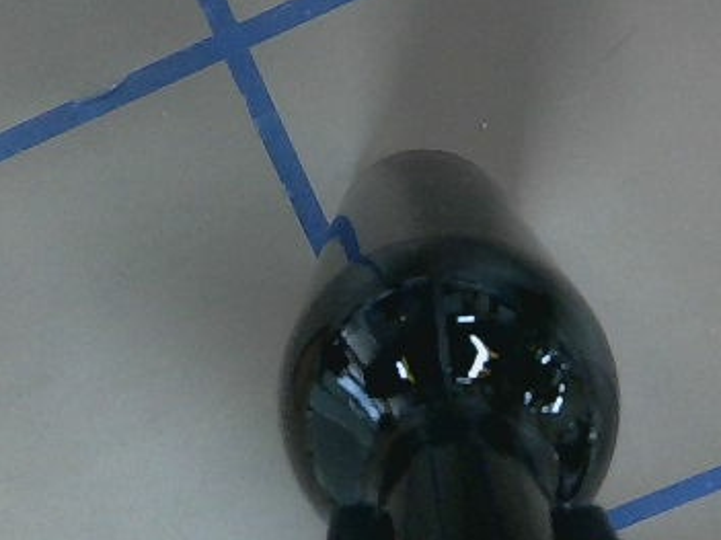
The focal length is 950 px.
Depth to point (701,419), please. Use cm.
Answer:
Approximately 38.4 cm.
Can you tell how far point (89,200) is from the camera, in cm?
Answer:
Approximately 37.9 cm.
Camera-to-point (602,368) range, in cm?
Answer:
Approximately 20.7 cm.
